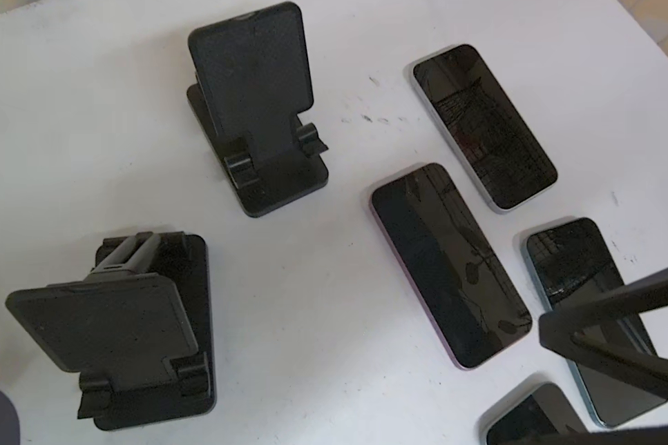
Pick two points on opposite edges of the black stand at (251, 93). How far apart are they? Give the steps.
Real span ≈ 12.5 cm
Edge pixels: (237, 17), (274, 209)
Apparent span = sqrt((274 - 237)^2 + (209 - 17)^2) = 196 px
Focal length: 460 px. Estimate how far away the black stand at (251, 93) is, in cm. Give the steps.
Distance from the camera = focal length * real span / apparent span = 460 * 12.5 / 196 = 29.3 cm
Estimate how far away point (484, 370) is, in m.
0.338
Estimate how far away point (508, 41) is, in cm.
44.7
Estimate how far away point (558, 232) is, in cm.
37.4
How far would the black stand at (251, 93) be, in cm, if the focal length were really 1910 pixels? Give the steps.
Distance from the camera = focal length * real span / apparent span = 1910 * 12.5 / 196 = 121.8 cm
